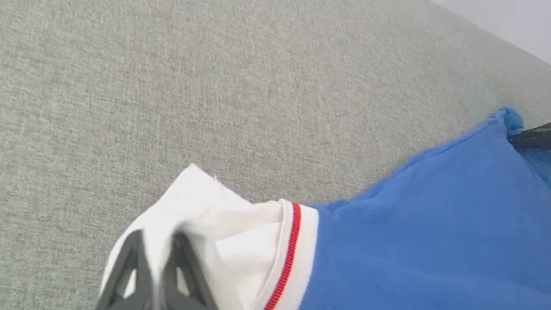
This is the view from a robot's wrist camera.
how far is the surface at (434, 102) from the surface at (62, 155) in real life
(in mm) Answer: ~266 mm.
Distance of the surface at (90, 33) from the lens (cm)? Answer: ~19.7 cm.
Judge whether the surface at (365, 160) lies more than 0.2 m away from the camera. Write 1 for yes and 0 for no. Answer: 1
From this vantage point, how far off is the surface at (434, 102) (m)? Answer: ~0.336 m.
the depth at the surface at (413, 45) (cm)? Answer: ~37.8 cm.
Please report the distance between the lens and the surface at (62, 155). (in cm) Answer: ~15.8 cm.
